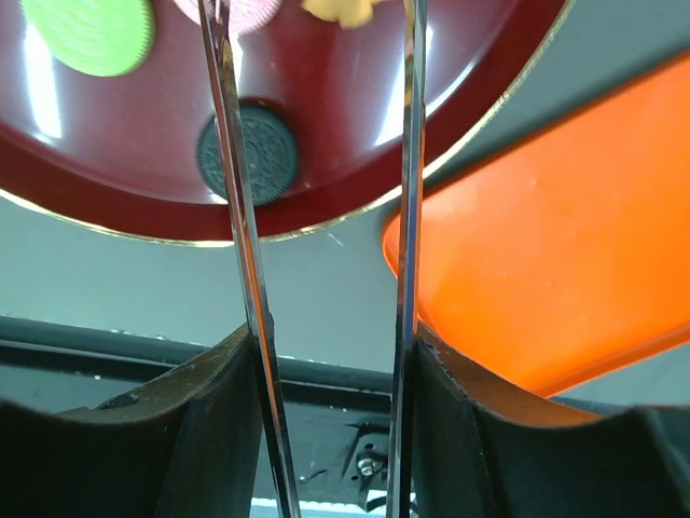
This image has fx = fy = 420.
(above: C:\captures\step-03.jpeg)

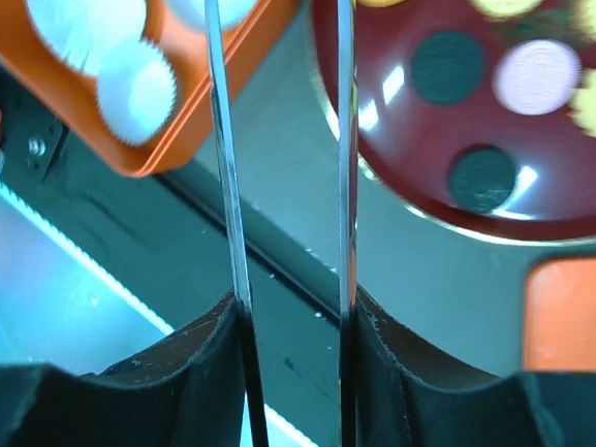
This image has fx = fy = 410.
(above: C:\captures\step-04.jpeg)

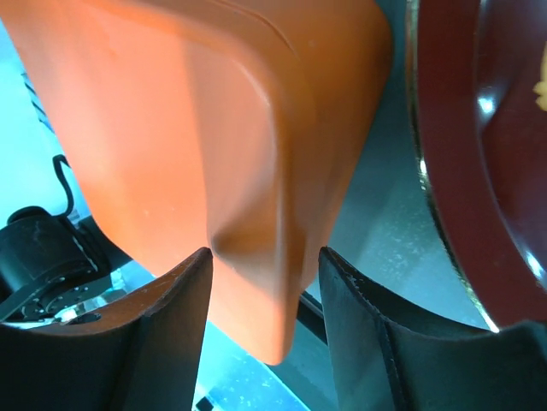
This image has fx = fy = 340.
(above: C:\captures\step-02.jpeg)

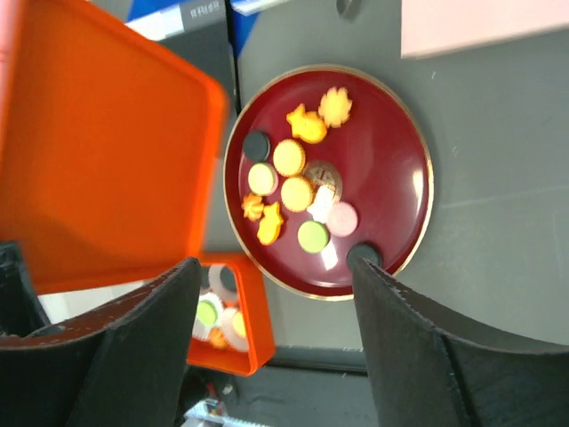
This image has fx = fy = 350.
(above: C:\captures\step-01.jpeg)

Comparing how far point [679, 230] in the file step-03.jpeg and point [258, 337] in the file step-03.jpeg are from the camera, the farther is point [679, 230] in the file step-03.jpeg.
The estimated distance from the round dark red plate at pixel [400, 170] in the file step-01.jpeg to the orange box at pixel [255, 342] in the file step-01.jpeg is 0.330 m.
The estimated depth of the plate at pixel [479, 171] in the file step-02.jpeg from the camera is 0.111 m.
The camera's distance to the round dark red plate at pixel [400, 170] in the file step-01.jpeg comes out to 0.411 m.
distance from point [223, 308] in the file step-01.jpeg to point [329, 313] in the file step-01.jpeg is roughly 0.204 m
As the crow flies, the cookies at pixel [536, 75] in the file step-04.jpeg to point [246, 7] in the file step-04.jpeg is 0.196 m.
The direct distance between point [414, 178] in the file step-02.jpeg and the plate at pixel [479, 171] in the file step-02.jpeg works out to 0.028 m.
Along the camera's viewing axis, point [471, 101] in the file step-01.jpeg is 0.363 m out.
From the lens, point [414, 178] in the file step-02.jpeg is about 0.138 m away.
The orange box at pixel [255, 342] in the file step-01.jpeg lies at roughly 0.533 m from the camera.
